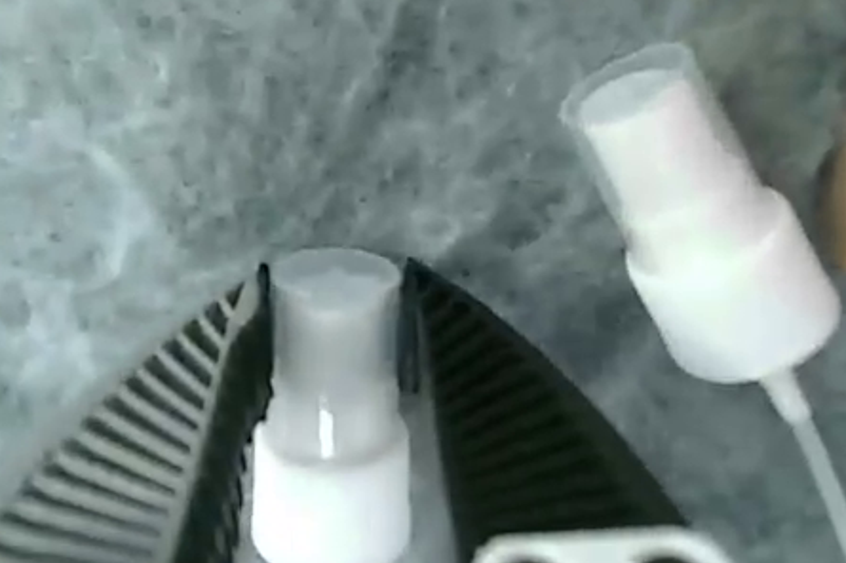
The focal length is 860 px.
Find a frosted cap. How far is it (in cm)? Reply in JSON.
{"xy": [660, 147], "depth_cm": 10.6}
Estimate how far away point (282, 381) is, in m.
0.122
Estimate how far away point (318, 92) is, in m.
0.116
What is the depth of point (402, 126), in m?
0.118
